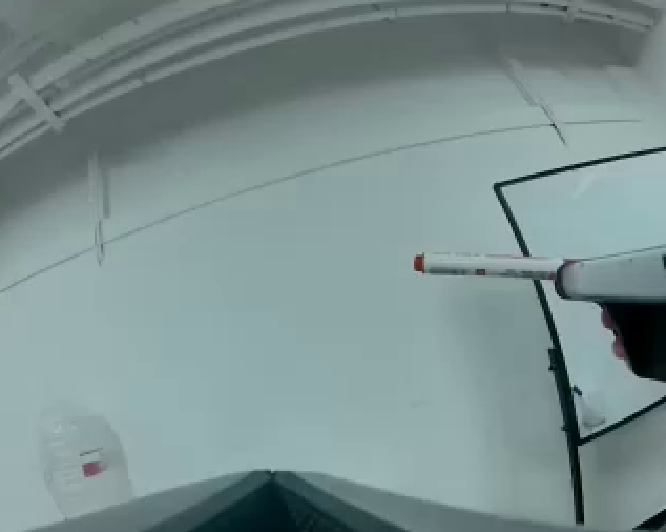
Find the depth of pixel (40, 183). 1.466 meters.
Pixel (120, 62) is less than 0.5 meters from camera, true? No.
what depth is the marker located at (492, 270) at 0.221 meters.
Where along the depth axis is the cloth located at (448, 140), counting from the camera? No cloth visible.
